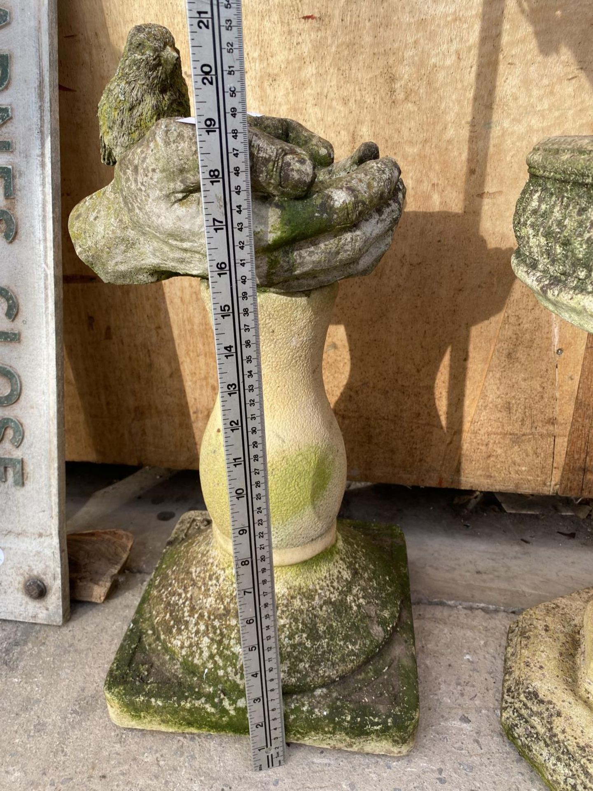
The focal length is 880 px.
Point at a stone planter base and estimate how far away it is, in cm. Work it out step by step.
Pixel: (309, 711)
Edge pixels: (110, 671), (416, 668)
Apparent size = √((416 - 110)² + (671 - 668)²) = 306 px
Physical size ≈ 21.0 cm
Depth = focal length × physical size / apparent size = 880 × 21.0 / 306 = 60.4 cm
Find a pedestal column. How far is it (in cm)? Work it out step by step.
Pixel: (288, 430)
Edge pixels: (283, 563), (295, 293)
Apparent size = √((295 - 283)² + (563 - 293)²) = 270 px
Physical size ≈ 18.6 cm
Depth = focal length × physical size / apparent size = 880 × 18.6 / 270 = 60.6 cm
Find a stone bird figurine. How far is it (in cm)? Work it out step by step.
Pixel: (141, 91)
Edge pixels: (109, 164), (168, 31)
Apparent size = √((168 - 109)² + (164 - 31)²) = 145 px
Physical size ≈ 8.8 cm
Depth = focal length × physical size / apparent size = 880 × 8.8 / 145 = 53.4 cm
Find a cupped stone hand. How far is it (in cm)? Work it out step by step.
Pixel: (285, 209)
Edge pixels: (71, 216), (401, 202)
Apparent size = √((401 - 71)² + (216 - 202)²) = 330 px
Physical size ≈ 19.3 cm
Depth = focal length × physical size / apparent size = 880 × 19.3 / 330 = 51.5 cm
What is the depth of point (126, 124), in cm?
53.7
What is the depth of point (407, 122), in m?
0.71
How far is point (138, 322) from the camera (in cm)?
81.1
